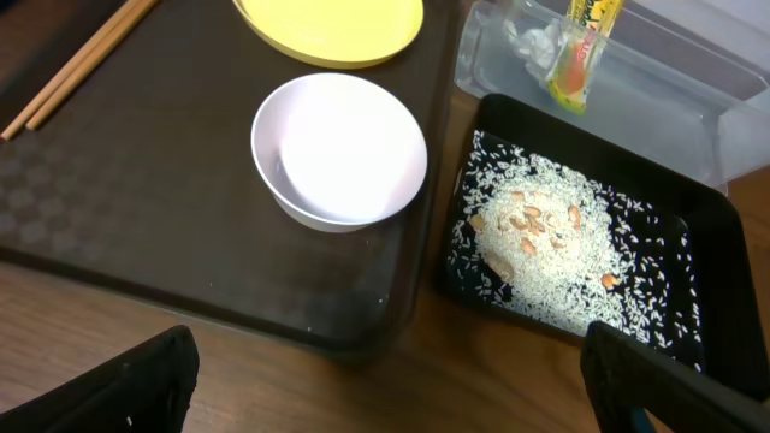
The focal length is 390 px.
Question: Give me the side offset to the black tray at pixel (x=140, y=211), measured from the fingertips. Give it in centimetres. Round it.
Answer: left: 16

Question: What's the left-right separation from the fingertips to the yellow plate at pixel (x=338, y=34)? Give it in centimetres. Round it.
Answer: left: 4

Question: if the hand moves 10 cm straight ahead, does it still fall short of the black tray at pixel (x=140, y=211)
Answer: Yes

Question: how far do the fingers have to go forward to get to the yellow plate
Give it in centimetres. Round it. Digits only.
Answer: 33

